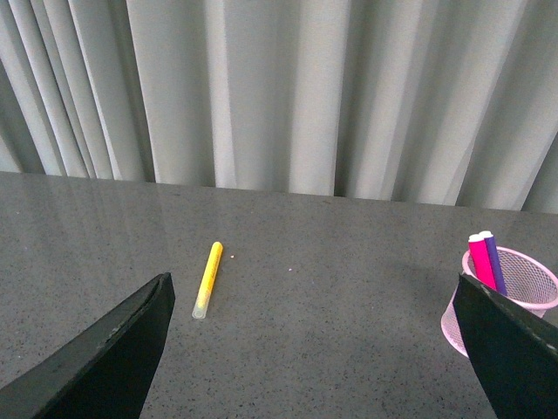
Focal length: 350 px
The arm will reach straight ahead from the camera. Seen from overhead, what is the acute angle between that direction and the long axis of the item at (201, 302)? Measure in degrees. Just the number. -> 1
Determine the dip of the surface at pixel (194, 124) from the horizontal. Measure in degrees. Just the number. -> 85
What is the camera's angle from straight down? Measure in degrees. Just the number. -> 60
